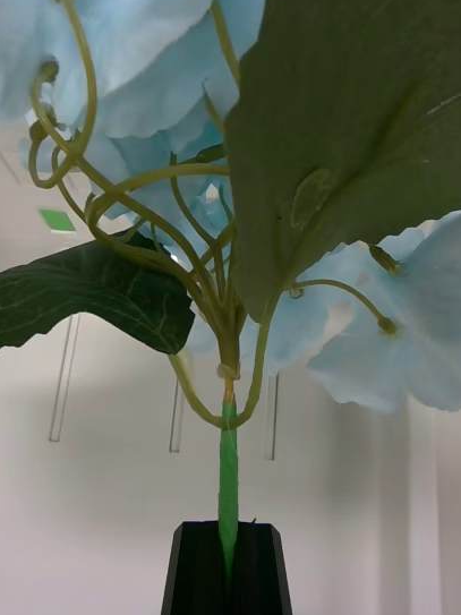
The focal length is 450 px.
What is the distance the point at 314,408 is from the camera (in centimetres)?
23.2

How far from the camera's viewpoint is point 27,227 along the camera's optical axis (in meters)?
0.254

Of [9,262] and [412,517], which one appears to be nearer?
[412,517]

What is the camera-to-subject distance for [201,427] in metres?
0.227

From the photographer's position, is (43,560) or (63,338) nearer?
(43,560)

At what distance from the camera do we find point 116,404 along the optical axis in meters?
0.230

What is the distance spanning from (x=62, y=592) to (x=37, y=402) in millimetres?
91

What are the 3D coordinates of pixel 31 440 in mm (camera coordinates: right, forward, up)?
(-102, 224, -68)

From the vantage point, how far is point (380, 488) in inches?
8.69

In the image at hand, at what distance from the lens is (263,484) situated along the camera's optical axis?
22.0 centimetres

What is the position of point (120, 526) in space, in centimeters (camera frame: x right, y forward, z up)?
(-5.3, 21.3, -10.6)

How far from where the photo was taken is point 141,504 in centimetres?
21.6

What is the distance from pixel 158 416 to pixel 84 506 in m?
0.056

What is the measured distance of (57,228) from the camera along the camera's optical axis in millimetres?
255

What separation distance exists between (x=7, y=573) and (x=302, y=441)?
15.5 centimetres

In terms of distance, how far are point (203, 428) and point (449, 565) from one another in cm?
13.7

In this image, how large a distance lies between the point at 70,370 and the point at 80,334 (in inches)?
0.80

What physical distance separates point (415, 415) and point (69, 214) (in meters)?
0.216

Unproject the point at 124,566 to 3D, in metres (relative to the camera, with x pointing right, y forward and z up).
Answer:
(-0.051, 0.208, -0.124)

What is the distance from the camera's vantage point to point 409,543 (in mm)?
203

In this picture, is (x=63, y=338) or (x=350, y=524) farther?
(x=63, y=338)
